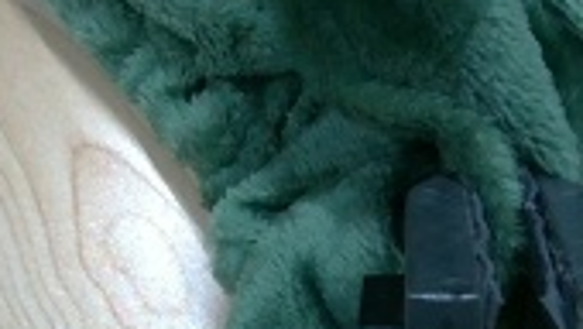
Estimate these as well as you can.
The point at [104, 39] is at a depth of 176 mm.
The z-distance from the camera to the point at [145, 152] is 173 mm.
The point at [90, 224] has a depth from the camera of 163 mm.
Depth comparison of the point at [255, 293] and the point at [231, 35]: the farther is the point at [231, 35].
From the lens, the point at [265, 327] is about 108 mm away.
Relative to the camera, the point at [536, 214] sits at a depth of 88 mm.
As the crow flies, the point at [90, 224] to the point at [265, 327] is 67 mm.
